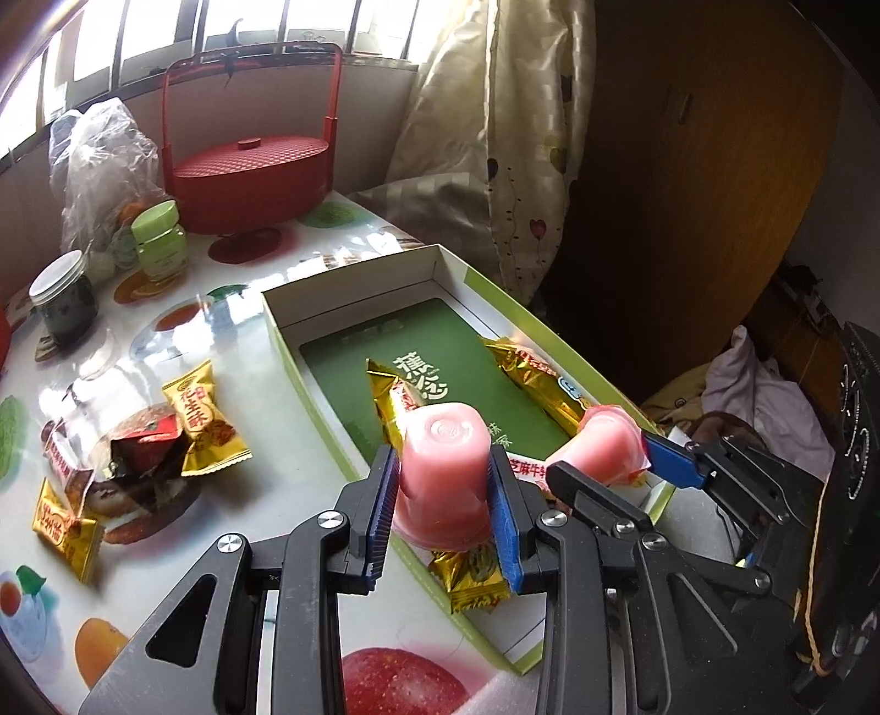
Measured across, the pink plastic jelly cup at (441,512) comes to 27 millimeters.
Of the pair the pink plastic jelly cup at (441,512) and the yellow snack packet at (215,447), the one farther out is the yellow snack packet.
The depth of the green card is 235 millimeters.
